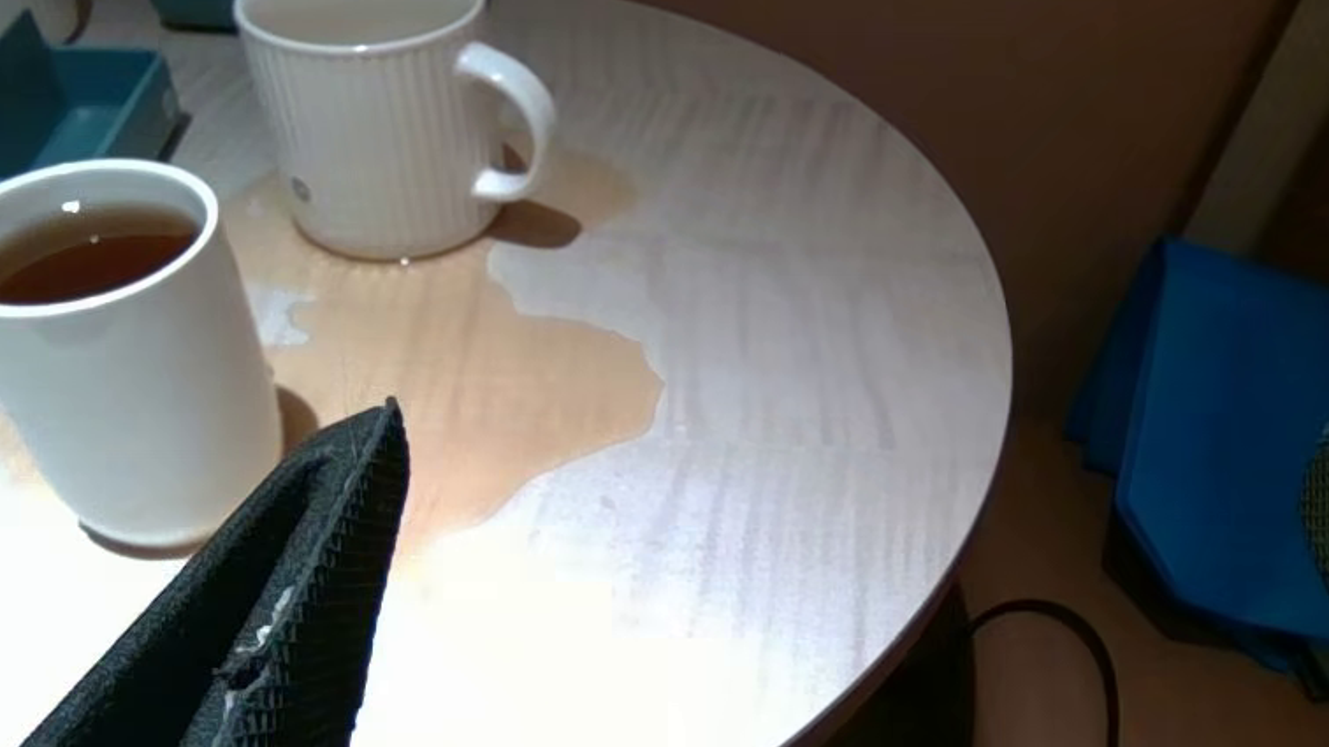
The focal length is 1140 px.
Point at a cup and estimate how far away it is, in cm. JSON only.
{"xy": [378, 72], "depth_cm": 40.9}
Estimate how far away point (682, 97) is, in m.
0.58
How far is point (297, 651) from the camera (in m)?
0.09
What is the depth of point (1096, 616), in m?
0.70
